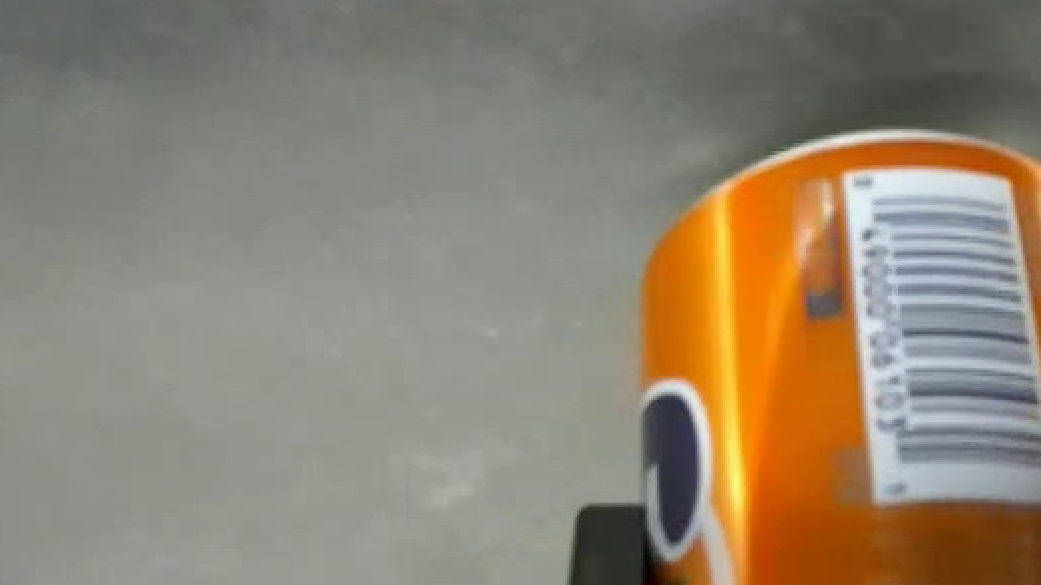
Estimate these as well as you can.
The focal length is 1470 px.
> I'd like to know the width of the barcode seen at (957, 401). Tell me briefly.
My estimate is 0.018m.
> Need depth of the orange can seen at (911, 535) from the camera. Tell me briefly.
About 0.135m.
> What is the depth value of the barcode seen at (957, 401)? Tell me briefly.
It's about 0.141m away.
